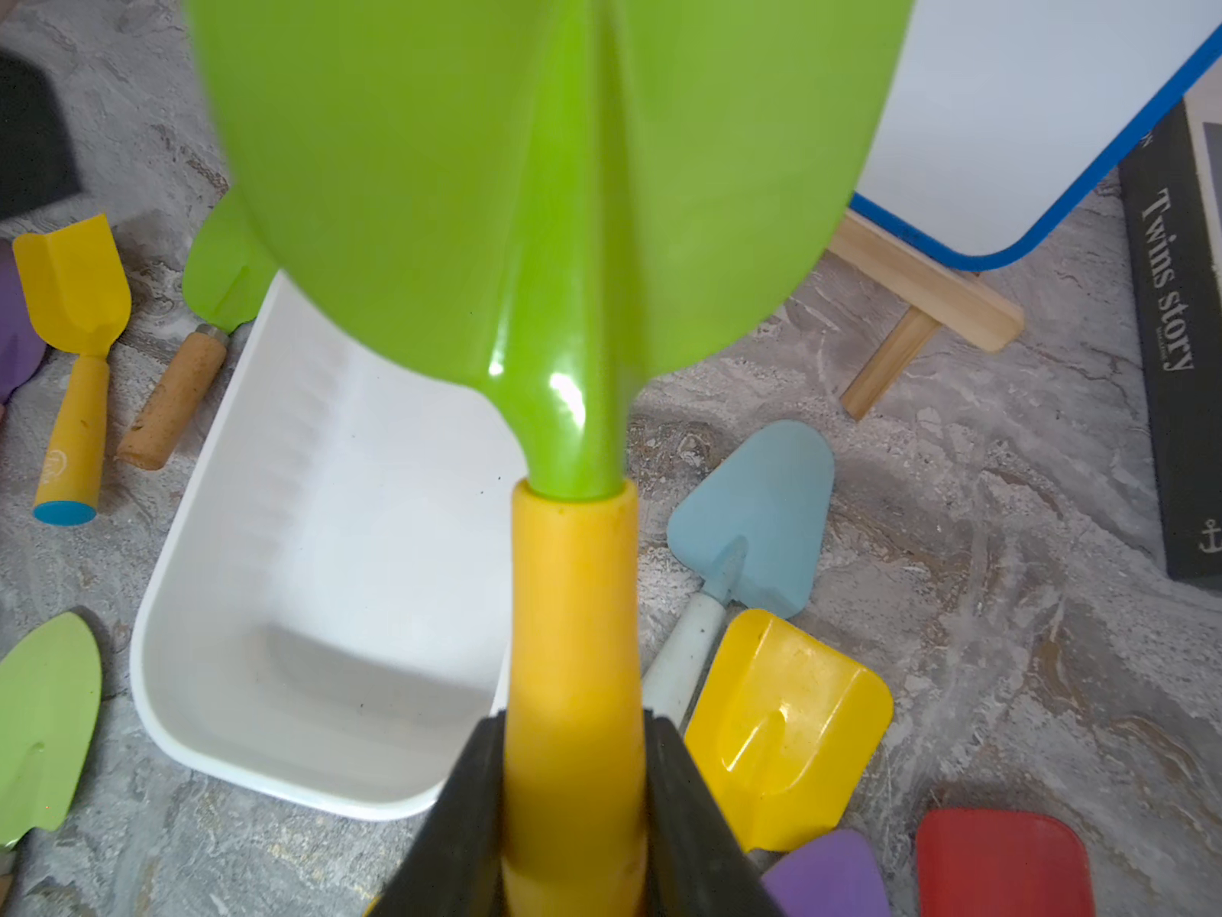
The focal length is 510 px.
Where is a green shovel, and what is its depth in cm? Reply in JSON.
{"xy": [30, 730], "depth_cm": 26.7}
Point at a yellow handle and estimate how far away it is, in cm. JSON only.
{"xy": [574, 838], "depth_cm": 6.2}
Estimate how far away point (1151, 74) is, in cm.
15.4
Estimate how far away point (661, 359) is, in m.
0.07
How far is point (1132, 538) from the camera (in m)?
0.25
